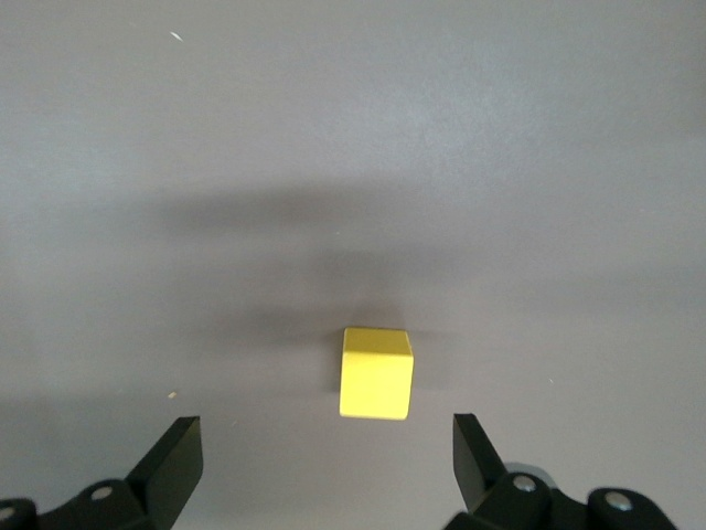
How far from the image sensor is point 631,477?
1.193ft

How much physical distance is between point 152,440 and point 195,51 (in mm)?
316

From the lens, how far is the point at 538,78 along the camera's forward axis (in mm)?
292

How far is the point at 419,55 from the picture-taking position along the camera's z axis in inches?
11.46

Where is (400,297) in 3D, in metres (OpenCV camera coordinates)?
(0.035, 0.024, 0.332)

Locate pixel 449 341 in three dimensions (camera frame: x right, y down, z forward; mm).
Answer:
(75, 60, 340)

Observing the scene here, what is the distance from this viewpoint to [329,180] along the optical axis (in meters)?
0.313

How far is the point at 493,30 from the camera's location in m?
0.286

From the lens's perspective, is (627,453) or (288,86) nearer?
(288,86)

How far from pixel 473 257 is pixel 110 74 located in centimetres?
29.4

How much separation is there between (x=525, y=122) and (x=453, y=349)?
17.8cm

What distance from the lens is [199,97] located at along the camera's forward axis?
0.302 metres

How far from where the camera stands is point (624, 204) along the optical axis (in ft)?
1.019

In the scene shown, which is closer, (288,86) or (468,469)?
(468,469)

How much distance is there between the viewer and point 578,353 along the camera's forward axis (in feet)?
1.111

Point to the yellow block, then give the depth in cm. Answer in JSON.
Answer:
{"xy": [377, 372], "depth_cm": 29.7}

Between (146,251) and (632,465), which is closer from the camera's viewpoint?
(146,251)

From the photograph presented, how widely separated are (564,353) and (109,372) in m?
0.373
